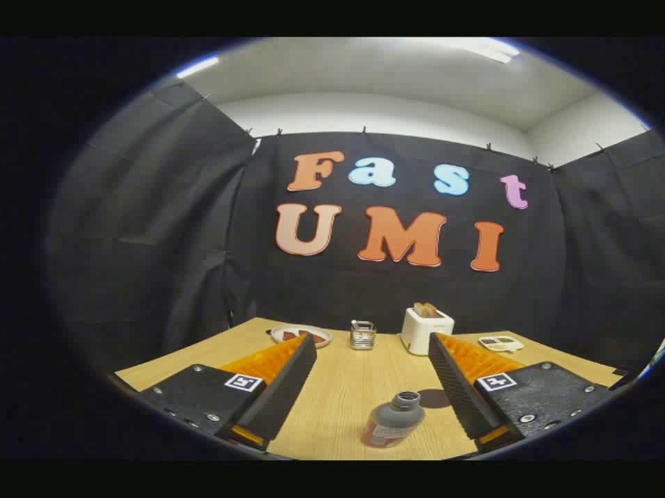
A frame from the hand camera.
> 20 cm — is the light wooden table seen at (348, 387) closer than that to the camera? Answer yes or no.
No.
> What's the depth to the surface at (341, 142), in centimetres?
113.9 cm.
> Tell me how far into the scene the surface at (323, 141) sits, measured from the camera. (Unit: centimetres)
115.8 cm.
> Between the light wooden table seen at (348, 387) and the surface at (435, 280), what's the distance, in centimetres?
68.1 cm.
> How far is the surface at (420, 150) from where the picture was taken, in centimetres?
105.9 cm.
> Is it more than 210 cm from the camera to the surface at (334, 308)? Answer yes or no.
No.
